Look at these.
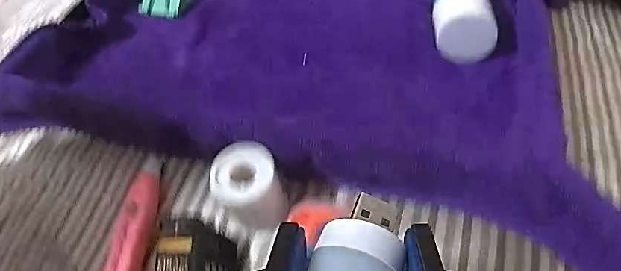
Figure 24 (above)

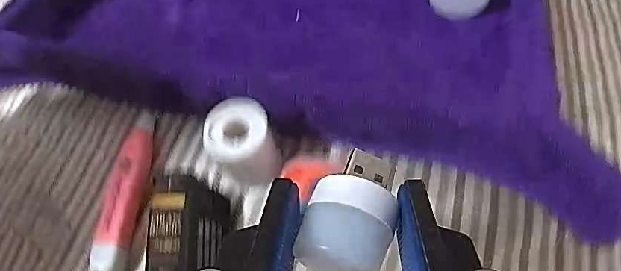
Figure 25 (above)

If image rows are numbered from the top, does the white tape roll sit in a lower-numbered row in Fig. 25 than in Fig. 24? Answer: yes
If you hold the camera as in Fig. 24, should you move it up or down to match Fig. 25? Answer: down
